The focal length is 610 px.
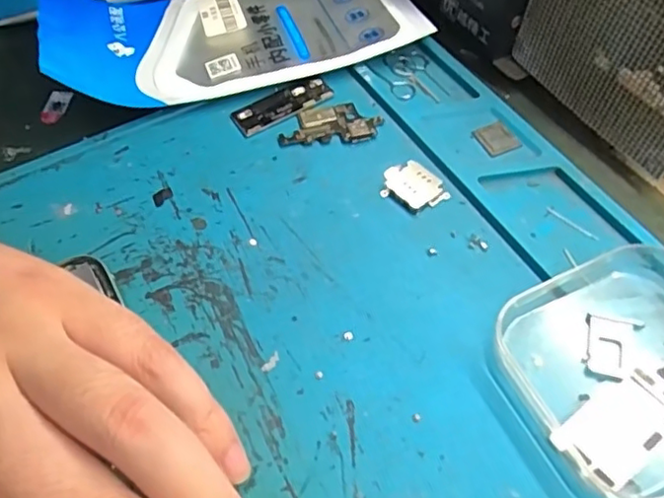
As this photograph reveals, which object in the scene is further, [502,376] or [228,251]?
[228,251]

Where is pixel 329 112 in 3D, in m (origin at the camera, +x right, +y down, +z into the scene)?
(-0.002, -0.057, 0.255)

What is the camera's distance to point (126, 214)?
8.98 inches

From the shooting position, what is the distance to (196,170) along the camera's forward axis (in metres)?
0.240

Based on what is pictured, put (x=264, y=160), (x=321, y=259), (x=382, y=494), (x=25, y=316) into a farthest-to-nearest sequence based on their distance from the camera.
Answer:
(x=264, y=160) > (x=321, y=259) > (x=382, y=494) > (x=25, y=316)

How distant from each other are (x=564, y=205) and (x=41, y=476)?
0.631 ft

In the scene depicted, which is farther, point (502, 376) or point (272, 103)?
point (272, 103)

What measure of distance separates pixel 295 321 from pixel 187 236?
53 mm

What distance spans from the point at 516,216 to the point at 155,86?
0.156m

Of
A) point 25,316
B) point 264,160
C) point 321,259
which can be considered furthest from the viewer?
point 264,160

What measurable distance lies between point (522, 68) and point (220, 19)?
137 millimetres

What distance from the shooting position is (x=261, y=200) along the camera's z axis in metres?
0.234

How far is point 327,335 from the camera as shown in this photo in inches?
8.02

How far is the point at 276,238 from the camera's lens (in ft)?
0.742

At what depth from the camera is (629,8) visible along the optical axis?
0.695 ft

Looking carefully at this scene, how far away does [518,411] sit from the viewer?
19.3cm

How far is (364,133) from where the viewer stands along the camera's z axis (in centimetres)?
24.8

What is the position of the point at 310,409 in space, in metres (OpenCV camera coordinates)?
(-0.007, 0.049, 0.192)

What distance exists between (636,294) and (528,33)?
0.365 feet

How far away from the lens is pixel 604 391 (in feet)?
0.634

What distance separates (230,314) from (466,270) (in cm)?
8.2

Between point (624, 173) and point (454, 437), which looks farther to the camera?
point (624, 173)

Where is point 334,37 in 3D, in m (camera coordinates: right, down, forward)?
(0.001, -0.096, 0.276)
